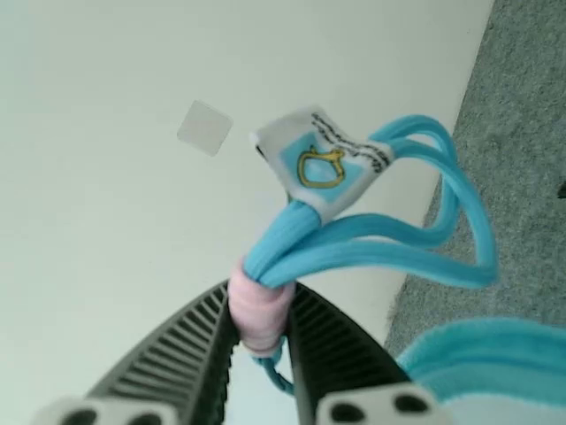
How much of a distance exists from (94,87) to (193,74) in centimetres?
12.4

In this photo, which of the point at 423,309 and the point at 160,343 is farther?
the point at 423,309

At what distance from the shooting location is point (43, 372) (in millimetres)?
514

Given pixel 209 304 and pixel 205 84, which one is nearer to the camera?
pixel 209 304

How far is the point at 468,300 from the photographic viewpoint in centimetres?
47.5

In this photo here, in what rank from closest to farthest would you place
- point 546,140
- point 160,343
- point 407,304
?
point 160,343 < point 546,140 < point 407,304

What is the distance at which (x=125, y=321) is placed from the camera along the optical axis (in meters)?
0.53

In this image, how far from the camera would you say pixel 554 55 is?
47.4 centimetres

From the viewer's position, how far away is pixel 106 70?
508 millimetres

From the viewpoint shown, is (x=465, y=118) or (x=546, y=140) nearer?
(x=546, y=140)

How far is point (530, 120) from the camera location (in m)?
0.48

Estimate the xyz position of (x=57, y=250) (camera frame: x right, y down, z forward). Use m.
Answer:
(-0.285, 0.043, 0.511)

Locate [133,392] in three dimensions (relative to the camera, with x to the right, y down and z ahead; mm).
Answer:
(-30, 36, 81)

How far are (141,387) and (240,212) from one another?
1.554ft

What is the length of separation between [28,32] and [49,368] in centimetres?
42.0

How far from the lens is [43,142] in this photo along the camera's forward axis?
0.50 m

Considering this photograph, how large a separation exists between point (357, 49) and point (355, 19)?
4.3 centimetres

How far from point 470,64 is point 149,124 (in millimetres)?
495

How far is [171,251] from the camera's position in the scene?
53.6cm

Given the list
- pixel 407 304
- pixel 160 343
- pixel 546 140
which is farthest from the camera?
pixel 407 304

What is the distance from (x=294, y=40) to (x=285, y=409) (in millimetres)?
525

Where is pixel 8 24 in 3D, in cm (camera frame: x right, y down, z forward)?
(-32.8, -23.0, 47.5)

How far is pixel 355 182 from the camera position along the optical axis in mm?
99
